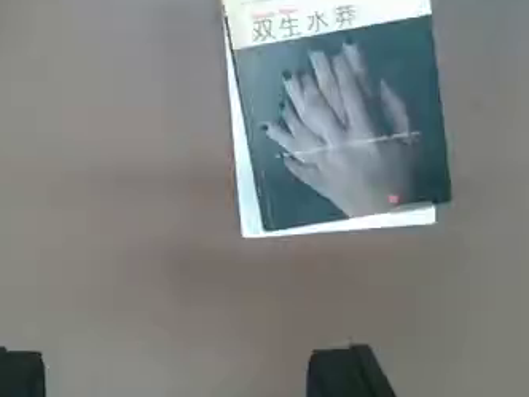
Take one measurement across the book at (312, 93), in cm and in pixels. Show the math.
True size ≈ 17.3 cm
Edge pixels: (230, 101), (436, 82)
Size in pixels = sqrt((436 - 230)^2 + (101 - 82)^2) = 207 px
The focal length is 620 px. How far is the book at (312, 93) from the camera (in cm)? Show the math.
Depth = focal length * true size / size in pixels = 620 * 17.3 / 207 = 51.8 cm
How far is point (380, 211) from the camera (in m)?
0.535
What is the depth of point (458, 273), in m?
0.597
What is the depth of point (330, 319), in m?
0.611
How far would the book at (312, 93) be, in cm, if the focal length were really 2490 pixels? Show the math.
Depth = focal length * true size / size in pixels = 2490 * 17.3 / 207 = 208.1 cm
